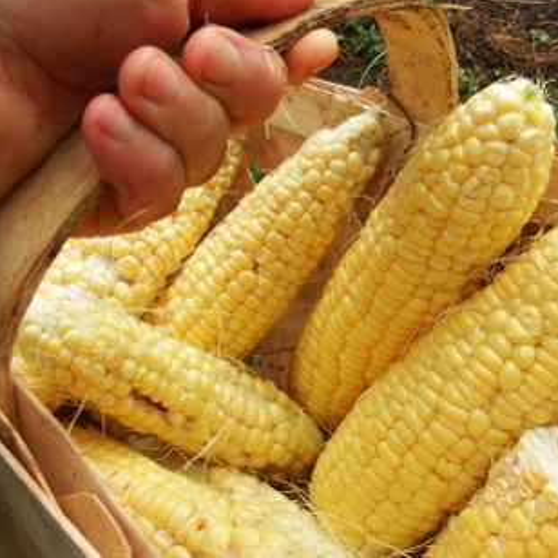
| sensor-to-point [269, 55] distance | 429 mm |
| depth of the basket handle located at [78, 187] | 414 mm |
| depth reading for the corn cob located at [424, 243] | 478 mm |
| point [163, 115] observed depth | 417 mm |
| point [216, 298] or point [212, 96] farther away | point [216, 298] |
